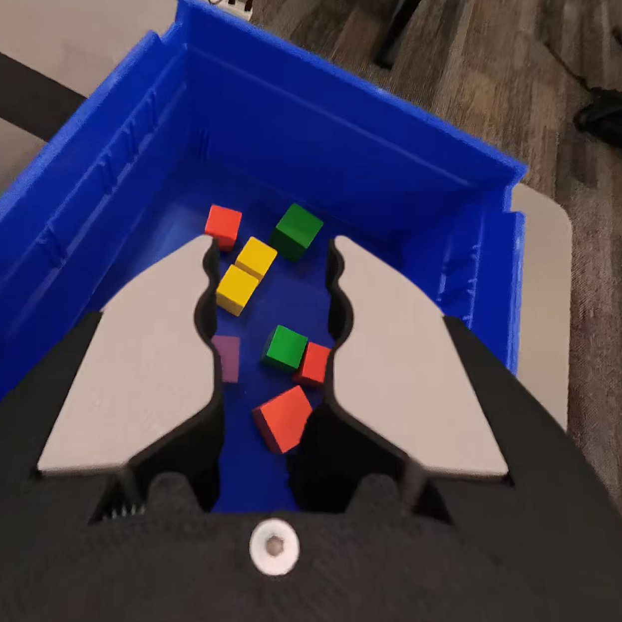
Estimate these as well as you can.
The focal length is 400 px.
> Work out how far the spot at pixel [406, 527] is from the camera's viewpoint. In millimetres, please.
56
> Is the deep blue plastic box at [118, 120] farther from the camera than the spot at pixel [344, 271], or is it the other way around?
deep blue plastic box at [118, 120]
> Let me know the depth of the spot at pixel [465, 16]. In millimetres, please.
1801
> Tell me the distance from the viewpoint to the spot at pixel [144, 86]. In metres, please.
0.184
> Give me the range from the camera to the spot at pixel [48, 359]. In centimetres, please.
7.7
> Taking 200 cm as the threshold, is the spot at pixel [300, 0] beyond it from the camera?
No
